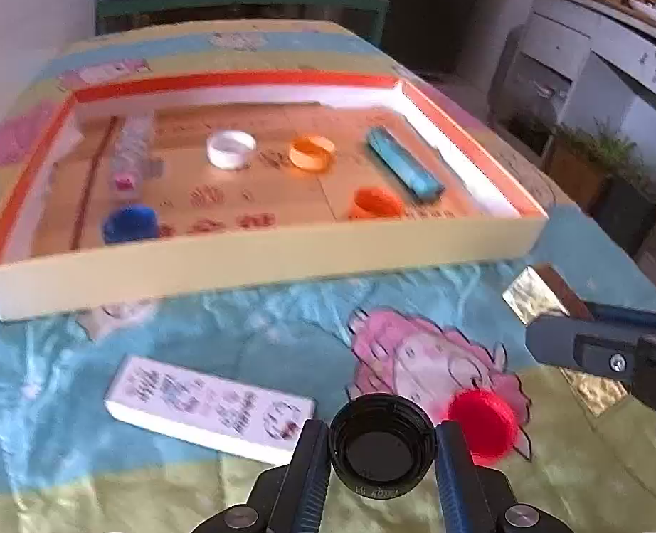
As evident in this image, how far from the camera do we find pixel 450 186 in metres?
0.300

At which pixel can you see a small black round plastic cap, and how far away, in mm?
(381,455), 114 mm

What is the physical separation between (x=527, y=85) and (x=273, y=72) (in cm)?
149.1

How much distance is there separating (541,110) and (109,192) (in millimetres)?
1658

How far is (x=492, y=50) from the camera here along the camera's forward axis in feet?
7.053

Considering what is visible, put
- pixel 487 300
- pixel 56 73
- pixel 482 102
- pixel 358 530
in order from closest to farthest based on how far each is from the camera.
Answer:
1. pixel 358 530
2. pixel 487 300
3. pixel 56 73
4. pixel 482 102

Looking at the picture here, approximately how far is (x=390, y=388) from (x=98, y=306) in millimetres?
137

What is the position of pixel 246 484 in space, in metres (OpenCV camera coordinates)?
(-0.030, 0.073, 0.136)

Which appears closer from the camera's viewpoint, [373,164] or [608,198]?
[373,164]

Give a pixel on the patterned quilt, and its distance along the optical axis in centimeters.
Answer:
(181, 344), 17.5 centimeters

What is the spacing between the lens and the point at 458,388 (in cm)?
17.5

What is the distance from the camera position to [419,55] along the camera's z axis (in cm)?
222.3

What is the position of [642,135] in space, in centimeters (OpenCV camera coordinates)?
(111.7, -52.4, 125.9)

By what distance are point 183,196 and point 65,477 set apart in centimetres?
16.8

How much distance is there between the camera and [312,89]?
372mm

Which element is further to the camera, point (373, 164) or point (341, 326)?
point (373, 164)

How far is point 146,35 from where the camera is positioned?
594 millimetres

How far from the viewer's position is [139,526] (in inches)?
4.65

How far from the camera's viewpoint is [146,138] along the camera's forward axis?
25.7 centimetres
